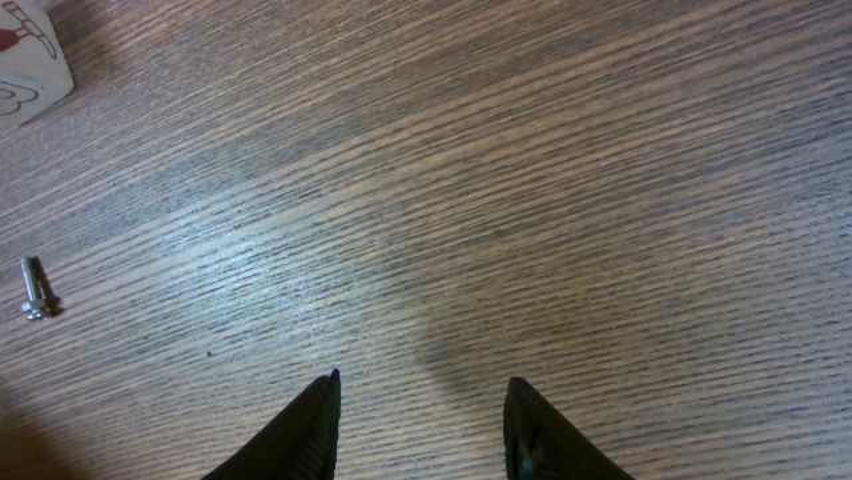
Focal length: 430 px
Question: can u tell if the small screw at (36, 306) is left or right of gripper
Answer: Left.

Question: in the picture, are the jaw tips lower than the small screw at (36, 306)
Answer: Yes.

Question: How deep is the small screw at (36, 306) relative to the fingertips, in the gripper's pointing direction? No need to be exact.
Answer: 52 millimetres.

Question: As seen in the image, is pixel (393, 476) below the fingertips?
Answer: Yes.

